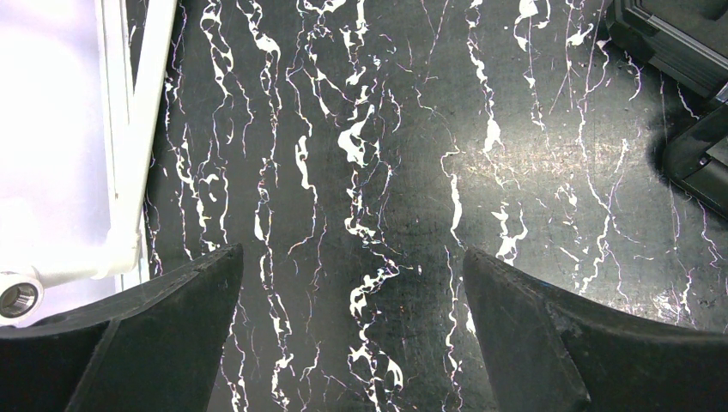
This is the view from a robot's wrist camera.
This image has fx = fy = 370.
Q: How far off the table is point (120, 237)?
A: 0.9 in
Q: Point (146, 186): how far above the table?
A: 0.0 in
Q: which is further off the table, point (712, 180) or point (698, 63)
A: Point (698, 63)
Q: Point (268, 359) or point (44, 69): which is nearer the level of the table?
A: Point (268, 359)
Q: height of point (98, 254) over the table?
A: 2.1 in
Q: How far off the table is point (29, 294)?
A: 5.2 in
